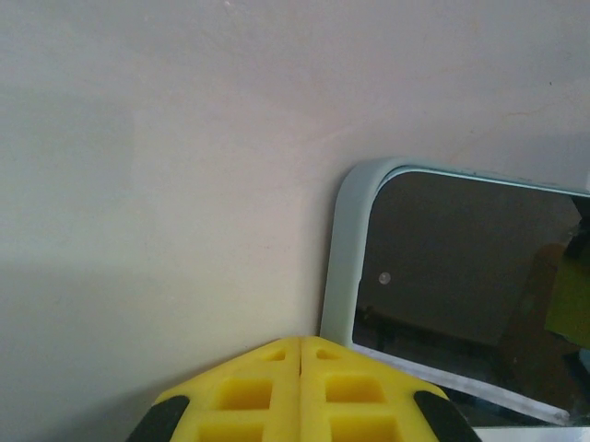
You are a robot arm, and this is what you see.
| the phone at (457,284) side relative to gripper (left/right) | Right |
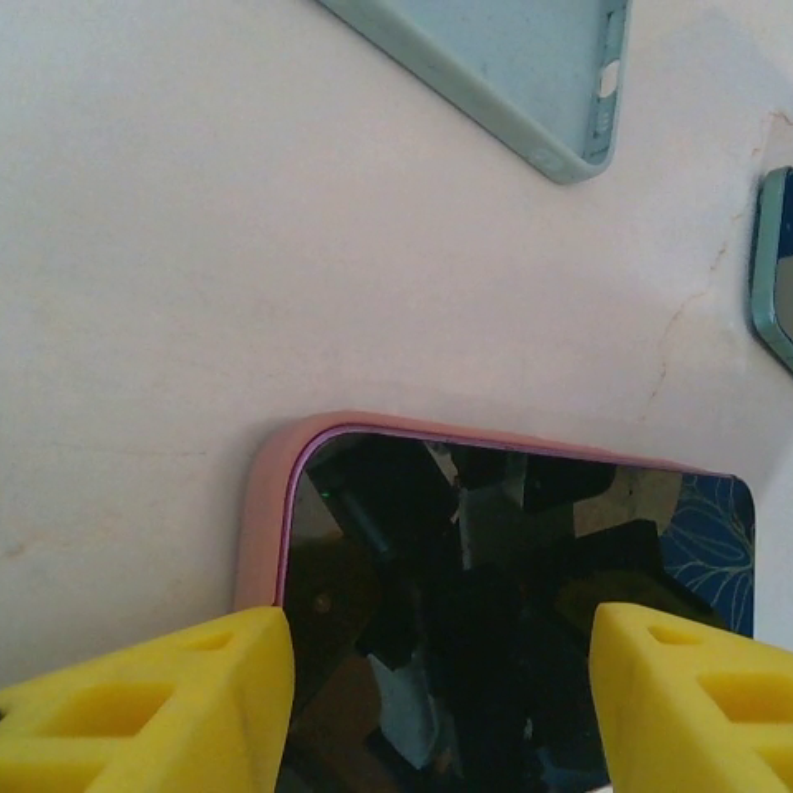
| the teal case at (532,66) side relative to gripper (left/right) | Right |
